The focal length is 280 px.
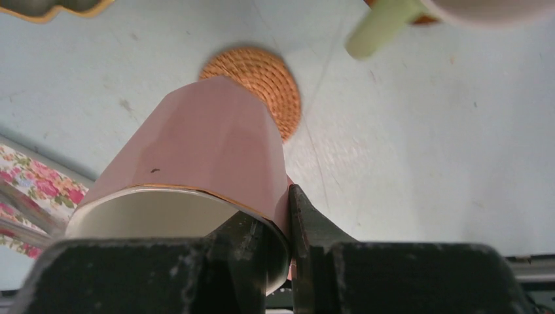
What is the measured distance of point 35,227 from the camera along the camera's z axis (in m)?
0.409

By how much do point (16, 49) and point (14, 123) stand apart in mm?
96

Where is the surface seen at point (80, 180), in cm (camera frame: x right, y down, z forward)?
(-24.5, 2.8, 34.3)

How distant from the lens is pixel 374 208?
301mm

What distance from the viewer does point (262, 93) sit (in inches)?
9.89

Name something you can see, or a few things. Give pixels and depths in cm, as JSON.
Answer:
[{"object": "pink cup", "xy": [203, 144], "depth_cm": 10.0}, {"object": "woven coaster", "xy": [262, 78], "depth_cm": 24.6}]

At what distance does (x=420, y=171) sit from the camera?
10.62 inches

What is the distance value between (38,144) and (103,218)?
31.1 centimetres

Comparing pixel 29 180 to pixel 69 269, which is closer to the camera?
pixel 69 269

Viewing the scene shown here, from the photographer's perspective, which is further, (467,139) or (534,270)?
(534,270)

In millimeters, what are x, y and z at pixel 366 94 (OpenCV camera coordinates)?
(74, -54, 241)

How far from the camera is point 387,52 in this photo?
22.2 centimetres

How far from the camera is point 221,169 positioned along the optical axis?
93 millimetres

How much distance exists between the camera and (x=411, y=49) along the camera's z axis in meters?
0.218

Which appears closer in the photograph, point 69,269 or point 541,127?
point 69,269

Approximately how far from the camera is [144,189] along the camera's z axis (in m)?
0.083

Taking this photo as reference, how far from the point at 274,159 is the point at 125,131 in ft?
0.804

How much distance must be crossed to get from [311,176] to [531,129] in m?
0.193
